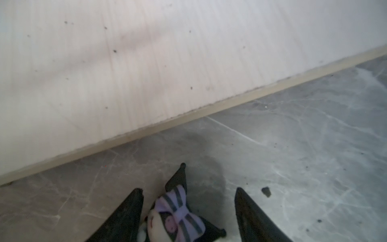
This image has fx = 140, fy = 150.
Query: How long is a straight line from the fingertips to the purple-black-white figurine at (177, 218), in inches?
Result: 0.6
